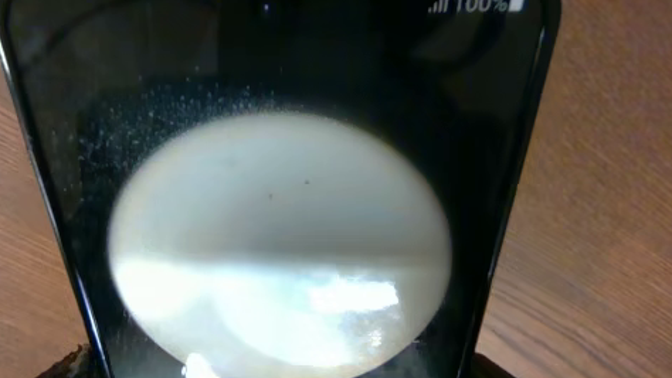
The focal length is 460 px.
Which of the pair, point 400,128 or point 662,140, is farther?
point 662,140

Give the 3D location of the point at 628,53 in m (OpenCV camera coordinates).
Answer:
(0.121, -0.056, 0.206)

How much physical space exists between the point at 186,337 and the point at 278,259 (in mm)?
22

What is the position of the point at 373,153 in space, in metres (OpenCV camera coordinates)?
(0.005, -0.005, 0.063)

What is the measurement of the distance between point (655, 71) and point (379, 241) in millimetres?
200

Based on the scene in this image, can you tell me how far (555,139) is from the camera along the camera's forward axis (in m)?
0.213

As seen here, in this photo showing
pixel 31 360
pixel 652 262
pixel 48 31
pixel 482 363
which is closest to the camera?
pixel 48 31

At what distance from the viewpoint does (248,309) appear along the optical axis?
7.1 cm

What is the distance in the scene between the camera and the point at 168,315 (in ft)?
0.231

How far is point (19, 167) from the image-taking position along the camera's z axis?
176 millimetres

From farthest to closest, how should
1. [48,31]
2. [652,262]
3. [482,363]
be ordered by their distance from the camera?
[652,262] > [482,363] > [48,31]

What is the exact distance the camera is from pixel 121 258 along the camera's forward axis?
0.066 metres

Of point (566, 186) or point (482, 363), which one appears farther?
point (566, 186)

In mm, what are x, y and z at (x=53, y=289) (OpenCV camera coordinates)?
(-129, 46, 195)

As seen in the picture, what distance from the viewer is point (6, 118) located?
0.170m

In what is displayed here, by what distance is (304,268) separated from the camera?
69 millimetres

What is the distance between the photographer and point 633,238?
9.36 inches

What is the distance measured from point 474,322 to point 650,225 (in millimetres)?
205

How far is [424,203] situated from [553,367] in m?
0.238

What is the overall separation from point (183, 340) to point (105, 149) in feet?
0.111

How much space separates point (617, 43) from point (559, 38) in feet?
0.085

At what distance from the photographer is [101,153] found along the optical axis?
2.33 inches

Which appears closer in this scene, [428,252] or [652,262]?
[428,252]
